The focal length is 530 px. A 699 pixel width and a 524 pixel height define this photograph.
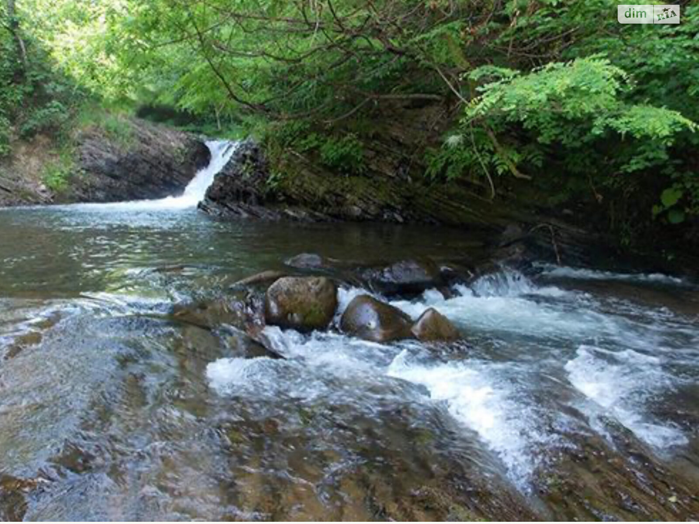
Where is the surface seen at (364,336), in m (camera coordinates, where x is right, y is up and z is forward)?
(0.15, -0.78, 5.61)

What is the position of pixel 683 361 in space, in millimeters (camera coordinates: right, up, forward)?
(3161, -941, 5055)

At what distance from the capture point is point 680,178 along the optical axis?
7.89 metres

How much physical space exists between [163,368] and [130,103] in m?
11.7

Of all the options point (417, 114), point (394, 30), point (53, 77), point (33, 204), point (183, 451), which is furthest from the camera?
point (53, 77)

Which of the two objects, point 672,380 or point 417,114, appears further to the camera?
point 417,114

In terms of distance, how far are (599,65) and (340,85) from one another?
5.10 metres

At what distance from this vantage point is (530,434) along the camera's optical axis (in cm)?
364

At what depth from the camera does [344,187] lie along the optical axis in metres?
12.0

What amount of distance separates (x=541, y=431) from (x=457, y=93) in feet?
15.0

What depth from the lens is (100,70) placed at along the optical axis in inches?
340

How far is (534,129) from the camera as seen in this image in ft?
29.1

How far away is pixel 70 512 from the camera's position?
2627mm

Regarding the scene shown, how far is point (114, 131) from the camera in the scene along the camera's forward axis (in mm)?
17953

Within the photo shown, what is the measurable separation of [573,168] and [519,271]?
208cm

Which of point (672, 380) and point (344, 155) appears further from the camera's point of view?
point (344, 155)

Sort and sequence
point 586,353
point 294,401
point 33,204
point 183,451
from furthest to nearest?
point 33,204, point 586,353, point 294,401, point 183,451

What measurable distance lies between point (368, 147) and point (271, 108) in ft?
7.26

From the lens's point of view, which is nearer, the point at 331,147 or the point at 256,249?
the point at 256,249

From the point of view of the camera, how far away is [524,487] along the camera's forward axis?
10.1 feet

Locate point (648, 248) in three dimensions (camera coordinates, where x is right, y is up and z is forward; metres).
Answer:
(4.91, 0.22, 8.78)

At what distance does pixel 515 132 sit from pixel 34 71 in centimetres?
1606

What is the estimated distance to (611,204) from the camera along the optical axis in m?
8.99
